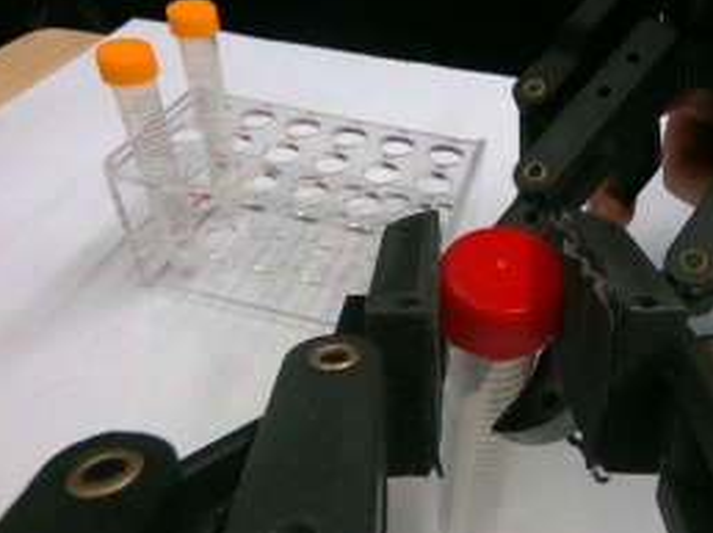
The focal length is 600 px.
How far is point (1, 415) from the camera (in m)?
0.24
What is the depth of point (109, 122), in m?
0.41
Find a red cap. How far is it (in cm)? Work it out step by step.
Location: (501, 283)
Edge pixels: (501, 227), (501, 360)
Apparent size = 360 − 227 = 133 px
Actual size ≈ 2.4 cm
Depth = focal length × actual size / apparent size = 600 × 2.4 / 133 = 10.8 cm
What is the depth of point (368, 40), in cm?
105.9
